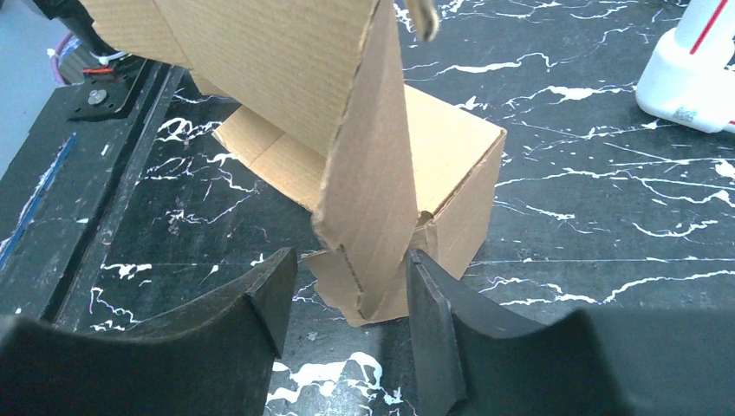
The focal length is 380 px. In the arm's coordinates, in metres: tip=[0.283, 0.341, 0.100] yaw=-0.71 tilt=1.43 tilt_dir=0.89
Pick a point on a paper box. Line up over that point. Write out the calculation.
Paper box: pixel (299, 56)
Where the gripper would land: (379, 315)
Error right in the image ≈ 0.000 m
Error up in the image ≈ 0.034 m
Image right, in the arm's axes = (cos(yaw), sin(yaw)) = (cos(-0.71), sin(-0.71)) = (0.758, -0.652)
Image up, in the arm's axes = (-sin(yaw), cos(yaw)) = (0.652, 0.758)
Move = error right × image right + error up × image up = 0.000 × (0.758, -0.652) + 0.034 × (0.652, 0.758) = (0.022, 0.026) m
Goal = tip + move = (0.283, 0.341) + (0.022, 0.026) = (0.305, 0.367) m
Distance to move = √(0.022² + 0.026²) = 0.034 m
Lined up before the move (within 0.02 m)? 0.034 ≥ 0.02, so no
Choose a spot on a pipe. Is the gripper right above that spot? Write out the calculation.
Pipe: pixel (685, 90)
Where the gripper would land: (379, 315)
Error right in the image ≈ 0.184 m
Error up in the image ≈ 0.103 m
Image right, in the arm's axes = (cos(yaw), sin(yaw)) = (cos(-0.71), sin(-0.71)) = (0.758, -0.652)
Image up, in the arm's axes = (-sin(yaw), cos(yaw)) = (0.652, 0.758)
Move = error right × image right + error up × image up = 0.184 × (0.758, -0.652) + 0.103 × (0.652, 0.758) = (0.207, -0.042) m
Goal = tip + move = (0.283, 0.341) + (0.207, -0.042) = (0.490, 0.299) m
Distance to move = √(0.207² + (-0.042)²) = 0.211 m
Lined up (within 0.02 m)? 0.211 ≥ 0.02, so no
